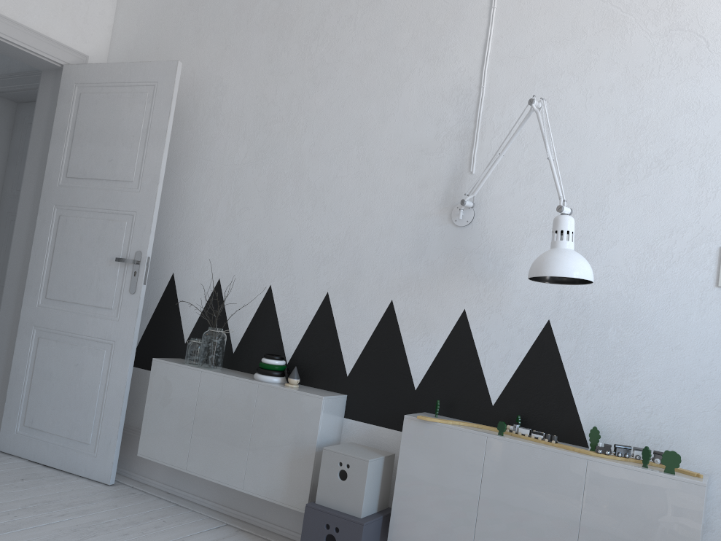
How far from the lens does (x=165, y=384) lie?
2.95 metres

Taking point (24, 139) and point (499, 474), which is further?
point (24, 139)

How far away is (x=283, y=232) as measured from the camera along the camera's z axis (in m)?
2.94

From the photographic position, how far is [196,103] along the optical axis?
3.34m

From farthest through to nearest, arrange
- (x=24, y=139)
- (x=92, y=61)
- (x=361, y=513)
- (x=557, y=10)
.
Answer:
(x=24, y=139) > (x=92, y=61) > (x=557, y=10) > (x=361, y=513)

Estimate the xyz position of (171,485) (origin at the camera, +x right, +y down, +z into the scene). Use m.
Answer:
(-0.89, 1.02, 3.05)

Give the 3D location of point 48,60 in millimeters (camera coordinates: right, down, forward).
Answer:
(-1654, -1111, 3445)

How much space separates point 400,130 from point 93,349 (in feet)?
5.98

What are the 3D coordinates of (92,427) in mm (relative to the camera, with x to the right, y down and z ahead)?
(-1289, 757, 3113)

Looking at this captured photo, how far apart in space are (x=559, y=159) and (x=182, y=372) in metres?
1.84

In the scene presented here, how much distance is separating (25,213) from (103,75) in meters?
0.87

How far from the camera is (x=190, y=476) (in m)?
3.00

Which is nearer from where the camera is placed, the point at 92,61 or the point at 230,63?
the point at 230,63

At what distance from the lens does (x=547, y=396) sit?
7.39 ft

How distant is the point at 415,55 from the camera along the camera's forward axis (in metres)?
2.71

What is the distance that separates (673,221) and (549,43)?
816 millimetres

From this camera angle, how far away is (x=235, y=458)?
8.84ft

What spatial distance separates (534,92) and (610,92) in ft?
0.90

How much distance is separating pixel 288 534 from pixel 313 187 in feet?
4.87

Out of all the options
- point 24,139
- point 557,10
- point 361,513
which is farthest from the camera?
point 24,139

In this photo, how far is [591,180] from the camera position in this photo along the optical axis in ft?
7.47

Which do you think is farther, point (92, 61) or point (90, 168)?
point (92, 61)

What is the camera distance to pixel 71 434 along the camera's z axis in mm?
3157
